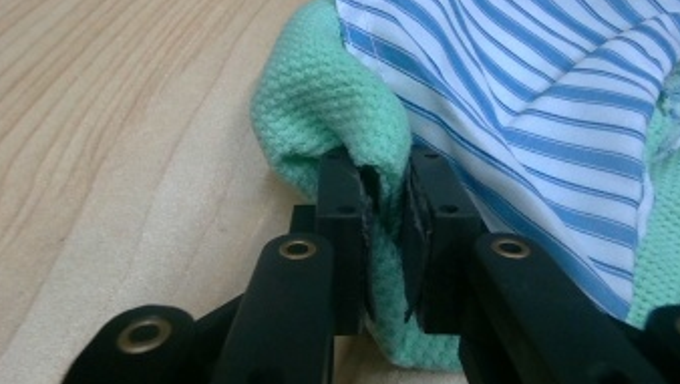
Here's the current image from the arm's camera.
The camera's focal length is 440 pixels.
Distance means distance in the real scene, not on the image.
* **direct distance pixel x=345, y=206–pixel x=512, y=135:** 53 millimeters.
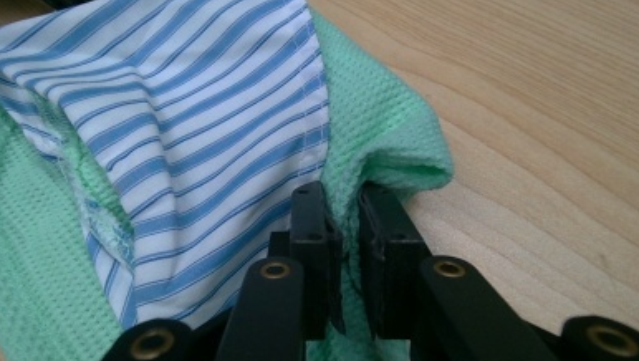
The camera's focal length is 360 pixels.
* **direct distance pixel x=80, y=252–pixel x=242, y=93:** 58 millimeters.
